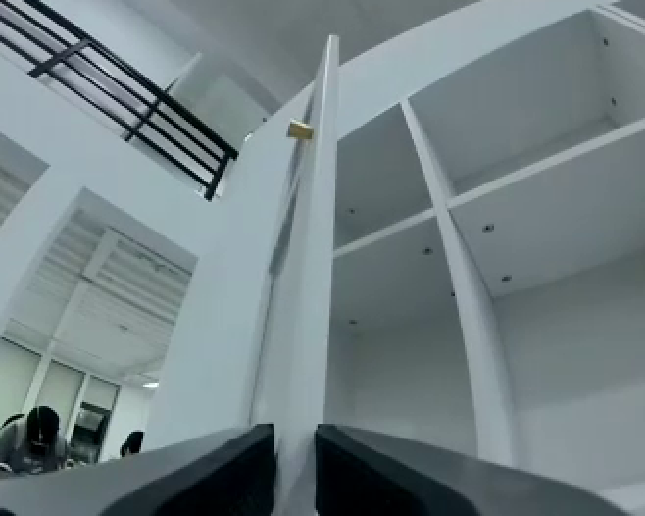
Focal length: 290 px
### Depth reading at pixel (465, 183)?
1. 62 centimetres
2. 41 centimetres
1. 62 centimetres

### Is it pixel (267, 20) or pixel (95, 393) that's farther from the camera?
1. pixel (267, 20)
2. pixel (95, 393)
2. pixel (95, 393)

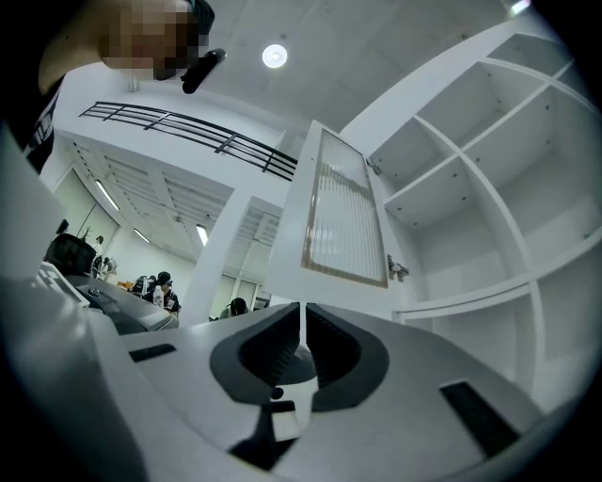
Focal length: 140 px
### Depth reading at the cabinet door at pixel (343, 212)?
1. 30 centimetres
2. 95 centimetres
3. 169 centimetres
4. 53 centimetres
1. 30 centimetres

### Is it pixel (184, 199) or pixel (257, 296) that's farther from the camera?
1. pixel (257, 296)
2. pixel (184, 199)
1. pixel (257, 296)

